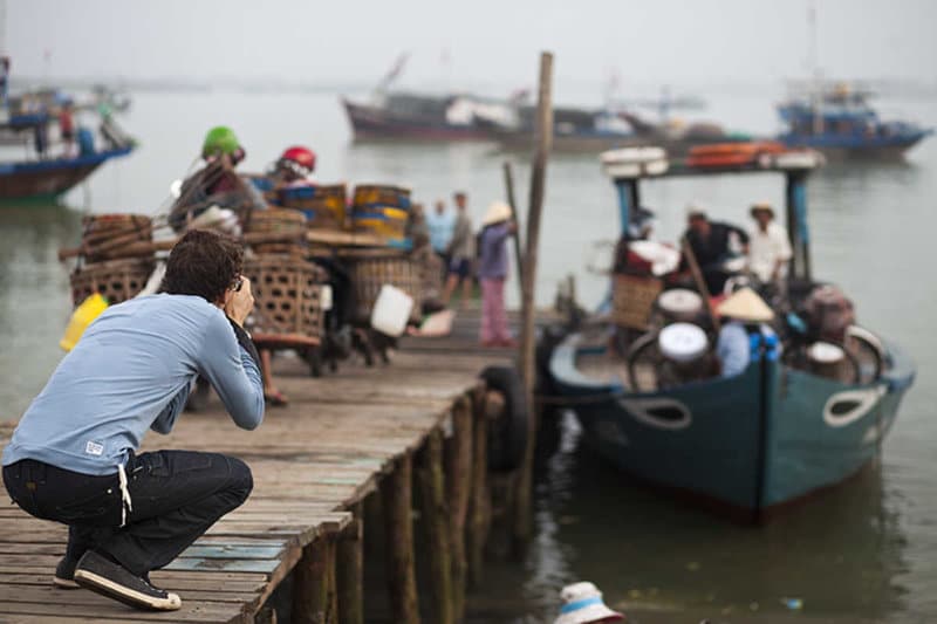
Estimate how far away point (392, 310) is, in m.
10.469
